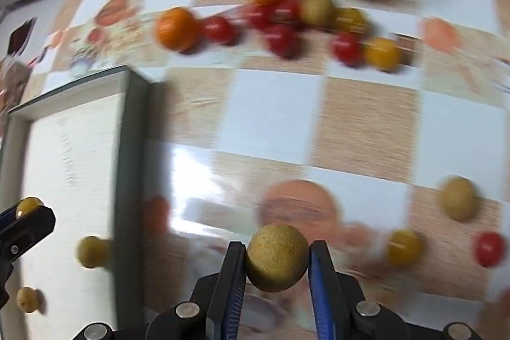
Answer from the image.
A gripper closing on the rough tan round fruit needs an opening of about 2.3 centimetres.
Comparing the tray with the rough tan round fruit, the nearer to the camera is the rough tan round fruit.
